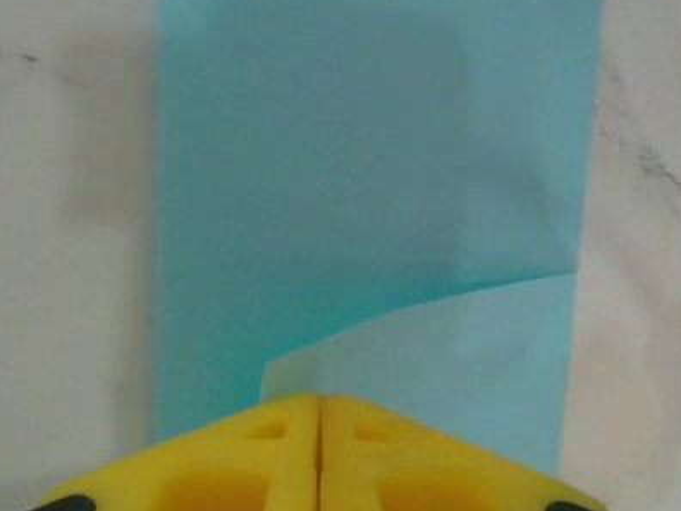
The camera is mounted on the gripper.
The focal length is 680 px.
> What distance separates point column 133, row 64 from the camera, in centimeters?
9.2 cm.
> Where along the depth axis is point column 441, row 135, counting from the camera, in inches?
4.9 in.
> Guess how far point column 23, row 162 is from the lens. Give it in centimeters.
8.6 cm.
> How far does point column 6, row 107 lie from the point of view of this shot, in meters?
0.084 m.
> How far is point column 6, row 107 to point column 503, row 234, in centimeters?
9.4 cm.
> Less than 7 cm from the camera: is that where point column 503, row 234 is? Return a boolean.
False
